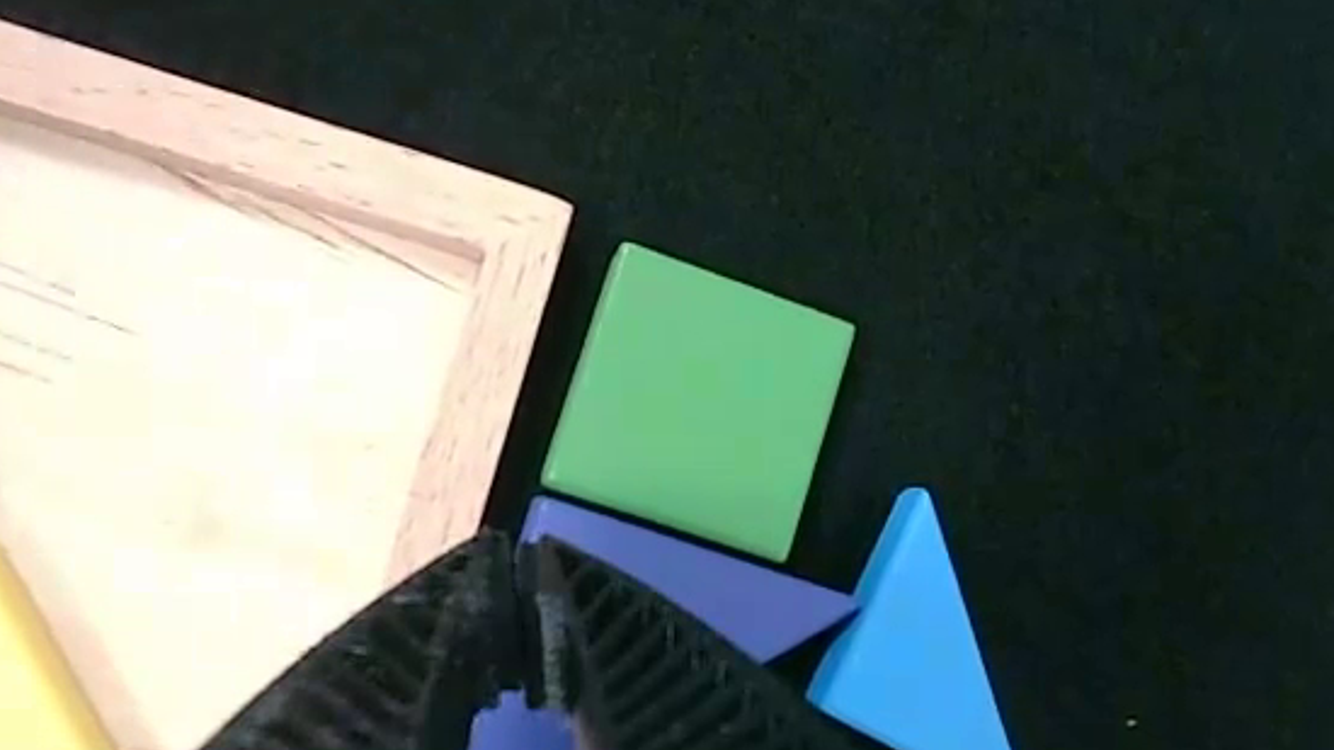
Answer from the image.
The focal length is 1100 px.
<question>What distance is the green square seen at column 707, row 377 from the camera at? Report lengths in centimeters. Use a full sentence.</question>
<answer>Seen from the camera, the green square seen at column 707, row 377 lies at a depth of 15.1 cm.</answer>
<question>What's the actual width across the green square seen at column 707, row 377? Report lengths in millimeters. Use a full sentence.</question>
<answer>To grasp the green square seen at column 707, row 377, the gripper must open about 35 mm.</answer>
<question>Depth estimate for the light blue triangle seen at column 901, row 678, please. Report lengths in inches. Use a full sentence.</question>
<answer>The light blue triangle seen at column 901, row 678 is at a depth of 6.0 in.</answer>
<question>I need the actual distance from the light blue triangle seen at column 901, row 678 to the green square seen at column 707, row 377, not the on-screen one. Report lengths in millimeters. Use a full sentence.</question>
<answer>The distance of the light blue triangle seen at column 901, row 678 from the green square seen at column 707, row 377 is about 50 mm.</answer>
